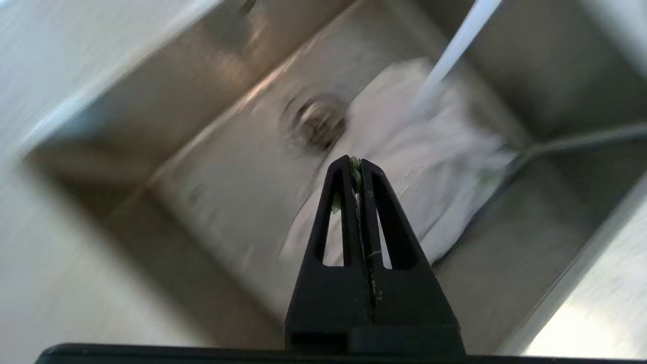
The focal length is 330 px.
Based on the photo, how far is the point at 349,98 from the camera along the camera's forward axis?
573 millimetres

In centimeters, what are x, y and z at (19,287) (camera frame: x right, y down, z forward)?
(-24.6, 8.6, 26.0)

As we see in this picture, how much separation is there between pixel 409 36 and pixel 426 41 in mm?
34

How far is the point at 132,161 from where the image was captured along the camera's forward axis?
42.9 centimetres

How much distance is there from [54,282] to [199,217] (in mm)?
263

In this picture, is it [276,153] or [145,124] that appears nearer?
[145,124]

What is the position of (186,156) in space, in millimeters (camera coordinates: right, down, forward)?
(-228, -40, 534)

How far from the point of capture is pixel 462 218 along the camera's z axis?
21.33 inches

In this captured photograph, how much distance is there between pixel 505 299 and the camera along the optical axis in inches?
15.33

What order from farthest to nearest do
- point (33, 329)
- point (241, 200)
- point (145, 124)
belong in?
1. point (241, 200)
2. point (145, 124)
3. point (33, 329)

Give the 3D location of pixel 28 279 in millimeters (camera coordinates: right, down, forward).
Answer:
(-241, 80, 262)

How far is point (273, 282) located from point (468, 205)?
1.134 feet

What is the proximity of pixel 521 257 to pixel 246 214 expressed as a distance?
0.404 metres

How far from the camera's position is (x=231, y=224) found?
0.530 metres

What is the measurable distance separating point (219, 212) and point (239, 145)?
0.116 metres

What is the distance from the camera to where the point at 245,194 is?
0.539m

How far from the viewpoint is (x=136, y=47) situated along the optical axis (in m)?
0.304

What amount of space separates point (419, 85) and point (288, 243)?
0.343 m

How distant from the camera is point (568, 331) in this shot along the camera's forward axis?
309 millimetres

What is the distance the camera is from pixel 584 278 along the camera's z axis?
31.6 centimetres

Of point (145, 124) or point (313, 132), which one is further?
point (313, 132)

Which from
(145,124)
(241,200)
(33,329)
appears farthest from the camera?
(241,200)

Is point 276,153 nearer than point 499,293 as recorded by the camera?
No
